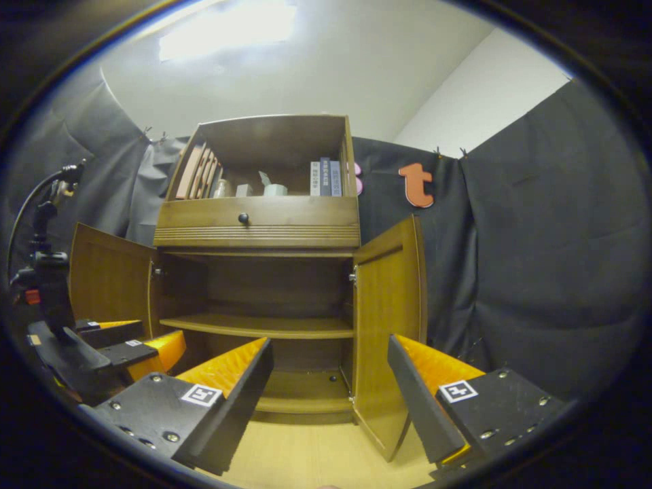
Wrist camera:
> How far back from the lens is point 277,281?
83.1 cm.
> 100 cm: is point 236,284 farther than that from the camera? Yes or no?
No.
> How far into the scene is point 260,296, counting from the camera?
80.8 cm.
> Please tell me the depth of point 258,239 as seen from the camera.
50.1 cm.
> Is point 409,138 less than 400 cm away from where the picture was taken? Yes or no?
Yes.
